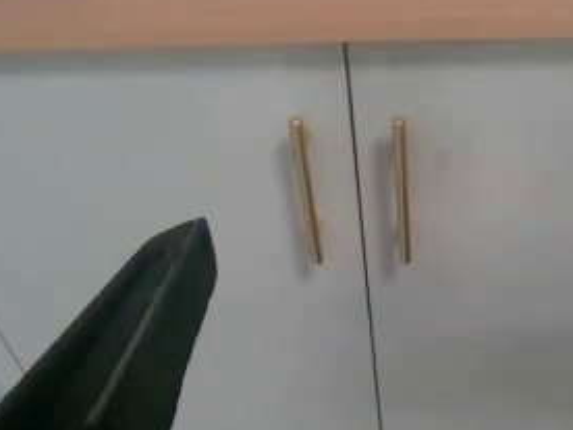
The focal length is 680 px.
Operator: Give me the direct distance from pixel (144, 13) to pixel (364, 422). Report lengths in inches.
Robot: Approximately 18.5 inches.
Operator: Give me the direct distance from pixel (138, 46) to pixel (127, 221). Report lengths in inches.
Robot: Approximately 6.3 inches.
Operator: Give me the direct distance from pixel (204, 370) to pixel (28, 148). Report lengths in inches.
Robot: Approximately 10.7 inches.
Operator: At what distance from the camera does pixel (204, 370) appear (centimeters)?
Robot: Approximately 69.3 centimeters.
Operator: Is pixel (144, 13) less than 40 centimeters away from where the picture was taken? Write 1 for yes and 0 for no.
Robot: 0
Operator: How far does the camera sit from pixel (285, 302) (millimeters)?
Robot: Approximately 618 millimeters.
